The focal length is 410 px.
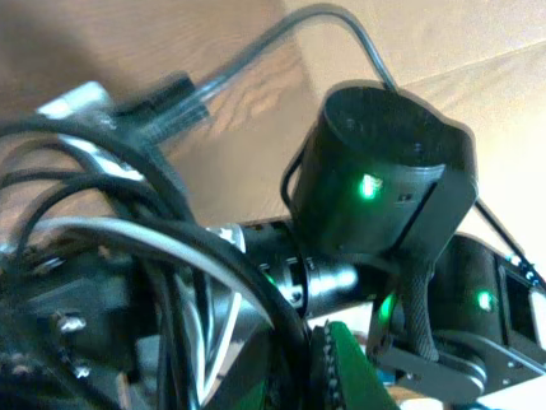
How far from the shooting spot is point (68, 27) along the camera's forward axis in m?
0.404

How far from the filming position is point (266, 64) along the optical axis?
0.727m

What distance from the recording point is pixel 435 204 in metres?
0.156

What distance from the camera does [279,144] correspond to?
0.711 meters

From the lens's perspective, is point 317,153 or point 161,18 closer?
point 317,153

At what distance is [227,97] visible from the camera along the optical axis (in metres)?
0.606

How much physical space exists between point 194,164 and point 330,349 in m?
0.461

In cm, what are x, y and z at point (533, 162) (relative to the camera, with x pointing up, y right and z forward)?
(8.3, 50.8, 76.3)

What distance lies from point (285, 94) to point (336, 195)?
2.107ft

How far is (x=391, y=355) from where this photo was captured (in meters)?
0.181

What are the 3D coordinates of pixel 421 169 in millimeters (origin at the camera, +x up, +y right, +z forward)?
(12, 53, 143)

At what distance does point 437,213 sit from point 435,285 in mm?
57

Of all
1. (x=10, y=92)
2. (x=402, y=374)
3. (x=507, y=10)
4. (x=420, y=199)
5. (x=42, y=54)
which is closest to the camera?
(x=420, y=199)

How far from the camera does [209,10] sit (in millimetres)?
608

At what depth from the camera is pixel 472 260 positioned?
0.679ft

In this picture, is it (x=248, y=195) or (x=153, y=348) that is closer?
(x=153, y=348)

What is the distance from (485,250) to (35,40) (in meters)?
0.398

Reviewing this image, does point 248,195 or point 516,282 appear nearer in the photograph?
point 516,282

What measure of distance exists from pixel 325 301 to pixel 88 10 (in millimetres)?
397

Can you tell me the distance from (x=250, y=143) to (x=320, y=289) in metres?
0.468

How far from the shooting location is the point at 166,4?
1.734 ft

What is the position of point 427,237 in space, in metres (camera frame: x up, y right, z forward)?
(-0.014, 0.064, 0.168)

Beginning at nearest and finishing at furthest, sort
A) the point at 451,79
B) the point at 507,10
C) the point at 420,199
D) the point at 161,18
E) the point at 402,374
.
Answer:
the point at 420,199 < the point at 402,374 < the point at 161,18 < the point at 507,10 < the point at 451,79
